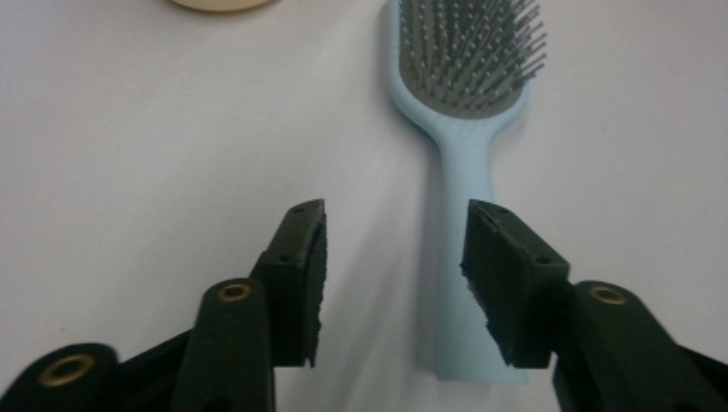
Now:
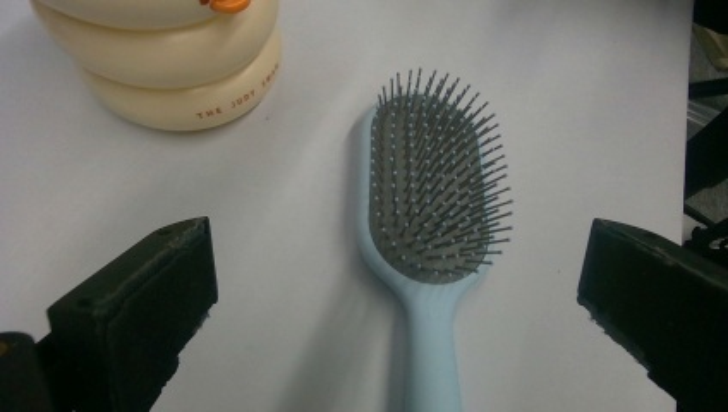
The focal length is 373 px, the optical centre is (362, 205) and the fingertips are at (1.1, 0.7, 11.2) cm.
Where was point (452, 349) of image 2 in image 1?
[488, 178]
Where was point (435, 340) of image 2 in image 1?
[469, 169]
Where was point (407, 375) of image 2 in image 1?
[442, 204]
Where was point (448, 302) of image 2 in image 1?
[483, 136]
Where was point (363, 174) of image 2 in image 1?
[393, 30]
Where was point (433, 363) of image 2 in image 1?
[468, 188]
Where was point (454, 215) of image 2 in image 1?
[485, 42]
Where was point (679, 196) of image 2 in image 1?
out of view
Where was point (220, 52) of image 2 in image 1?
out of view
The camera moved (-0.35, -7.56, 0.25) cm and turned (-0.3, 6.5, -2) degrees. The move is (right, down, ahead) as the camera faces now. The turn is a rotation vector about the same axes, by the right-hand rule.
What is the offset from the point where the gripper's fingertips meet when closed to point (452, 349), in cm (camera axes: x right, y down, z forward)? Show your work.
Same point in image 1: (488, 178)
Lens distortion: small
With the camera's turn undone = (488, 178) rotated by (0.3, -6.5, 2) degrees = (443, 180)
Parallax in y = 180 - 349 = -169 px
Pixels from centre = 180 - 205 = -25 px
Depth = (focal length × move down - pixels from centre × move ahead) / parallax = (373 × (-7.56) - (-25) × 0.25) / (-169) = (-2819.88 - (-6.25)) / (-169) = -2813.63 / (-169) = 16.6 cm
Right of the camera = (x - centre x) × depth / focal length = (452 - 362) × 16.6 / 373 = 4.0 cm
Down from the camera = (y - centre y) × depth / focal length = (349 - 205) × 16.6 / 373 = 6.4 cm
From the fingertips = (right, down, depth) - fingertips = (4.0, 6.4, 16.6) - (1.1, 0.7, 11.2) = (2.9, 5.7, 5.4) cm
Between the fingers? no
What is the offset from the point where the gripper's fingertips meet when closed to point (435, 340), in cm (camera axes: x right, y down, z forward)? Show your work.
Same point in image 1: (469, 169)
Lens distortion: small
With the camera's turn undone = (469, 169) rotated by (0.3, -6.5, 2) degrees = (426, 171)
Parallax in y = 171 - 340 = -169 px
Pixels from centre = 171 - 205 = -34 px
Depth = (focal length × move down - pixels from centre × move ahead) / parallax = (373 × (-7.56) - (-34) × 0.25) / (-169) = (-2819.88 - (-8.5)) / (-169) = -2811.38 / (-169) = 16.6 cm
Right of the camera = (x - centre x) × depth / focal length = (435 - 362) × 16.6 / 373 = 3.2 cm
Down from the camera = (y - centre y) × depth / focal length = (340 - 205) × 16.6 / 373 = 6.0 cm
From the fingertips = (right, down, depth) - fingertips = (3.2, 6.0, 16.6) - (1.1, 0.7, 11.2) = (2.1, 5.3, 5.4) cm
Between the fingers? no
